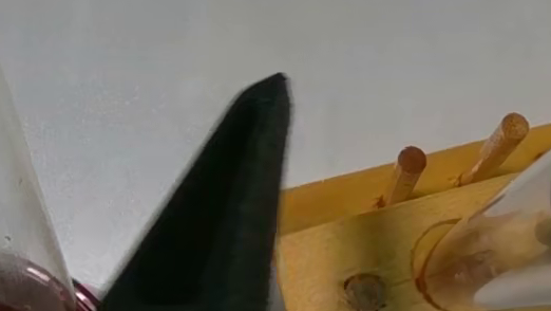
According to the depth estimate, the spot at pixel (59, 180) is 263 mm from the camera.
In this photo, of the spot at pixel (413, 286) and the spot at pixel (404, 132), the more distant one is the spot at pixel (404, 132).
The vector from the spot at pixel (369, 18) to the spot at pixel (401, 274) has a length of 142 mm.
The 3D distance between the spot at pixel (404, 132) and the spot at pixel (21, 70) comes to 146 mm.
